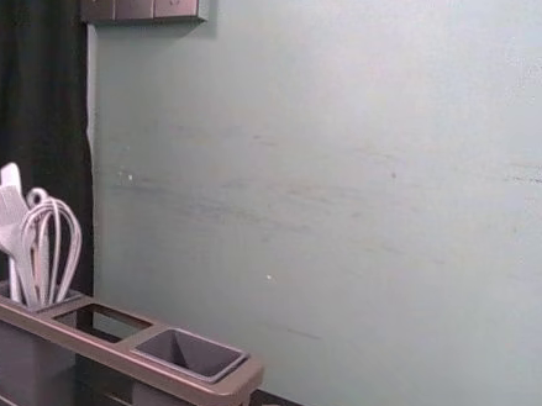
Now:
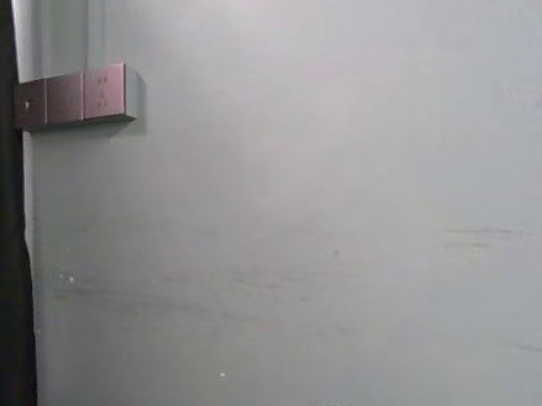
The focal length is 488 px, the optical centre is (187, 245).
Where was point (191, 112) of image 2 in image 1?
[265, 19]
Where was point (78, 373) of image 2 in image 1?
[132, 264]
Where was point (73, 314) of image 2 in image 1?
[130, 210]
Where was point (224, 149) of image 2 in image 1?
[294, 61]
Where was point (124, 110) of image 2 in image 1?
[196, 11]
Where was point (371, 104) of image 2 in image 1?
[455, 26]
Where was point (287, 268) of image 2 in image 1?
[343, 185]
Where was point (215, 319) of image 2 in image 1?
[267, 226]
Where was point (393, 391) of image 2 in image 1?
[427, 306]
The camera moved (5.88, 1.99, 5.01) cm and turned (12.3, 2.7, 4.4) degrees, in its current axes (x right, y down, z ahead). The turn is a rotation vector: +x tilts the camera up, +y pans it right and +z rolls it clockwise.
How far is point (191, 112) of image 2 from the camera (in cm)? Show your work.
In image 1: (265, 19)
Lens distortion: small
Without the rotation = (265, 19) rotated by (-12.3, -2.7, -4.4) degrees = (224, 133)
Disparity in x = 224 - 191 = 33 px
Pixels from centre = 224 - 187 = 37 px
Depth = (focal length · move right - pixels from centre · move ahead) / disparity = (488 · 5.88 - 37 · 5.01) / 33 = (2869.44 - 185.37) / 33 = 2684.07 / 33 = 81.3 cm
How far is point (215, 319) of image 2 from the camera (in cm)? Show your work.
In image 1: (267, 226)
Lens distortion: small
Without the rotation = (267, 226) rotated by (-12.3, -2.7, -4.4) degrees = (247, 326)
Disparity in x = 247 - 215 = 32 px
Pixels from centre = 247 - 187 = 60 px
Depth = (focal length · move right - pixels from centre · move ahead) / disparity = (488 · 5.88 - 60 · 5.01) / 32 = (2869.44 - 300.6) / 32 = 2568.84 / 32 = 80.3 cm
